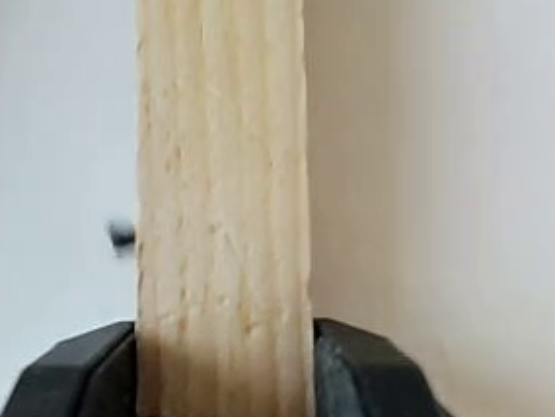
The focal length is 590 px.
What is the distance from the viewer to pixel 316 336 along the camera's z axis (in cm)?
8.9

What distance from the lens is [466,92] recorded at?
0.405ft

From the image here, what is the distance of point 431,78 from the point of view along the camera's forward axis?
124mm

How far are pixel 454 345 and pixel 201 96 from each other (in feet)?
0.208

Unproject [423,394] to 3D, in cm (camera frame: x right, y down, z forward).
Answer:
(1.7, 2.2, 6.7)

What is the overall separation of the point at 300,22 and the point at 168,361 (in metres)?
0.059

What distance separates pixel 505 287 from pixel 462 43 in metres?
0.049

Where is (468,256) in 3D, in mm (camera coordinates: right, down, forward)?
(36, 9, 114)

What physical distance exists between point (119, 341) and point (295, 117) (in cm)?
4.5

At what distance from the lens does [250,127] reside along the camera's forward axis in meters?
0.097

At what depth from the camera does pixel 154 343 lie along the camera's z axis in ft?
0.286

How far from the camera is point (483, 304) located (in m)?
0.111

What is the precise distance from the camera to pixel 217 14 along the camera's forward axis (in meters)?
0.102

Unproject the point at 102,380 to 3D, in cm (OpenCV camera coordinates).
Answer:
(-2.2, 2.2, 7.1)

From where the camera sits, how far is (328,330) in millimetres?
86

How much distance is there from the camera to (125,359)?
8.1cm
